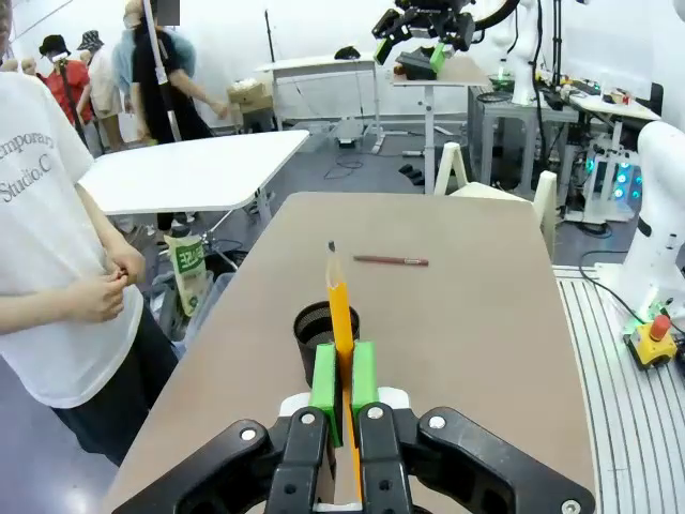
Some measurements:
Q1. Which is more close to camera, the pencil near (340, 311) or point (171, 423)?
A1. The pencil near (340, 311).

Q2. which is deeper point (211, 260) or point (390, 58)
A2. Point (390, 58).

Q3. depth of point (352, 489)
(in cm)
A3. 39.4 cm.

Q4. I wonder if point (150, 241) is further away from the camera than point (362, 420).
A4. Yes.

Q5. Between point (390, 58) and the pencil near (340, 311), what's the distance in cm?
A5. 396.8 cm.

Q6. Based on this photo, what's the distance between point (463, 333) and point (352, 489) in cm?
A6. 28.6 cm.

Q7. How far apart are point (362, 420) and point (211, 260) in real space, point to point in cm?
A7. 213.7 cm.

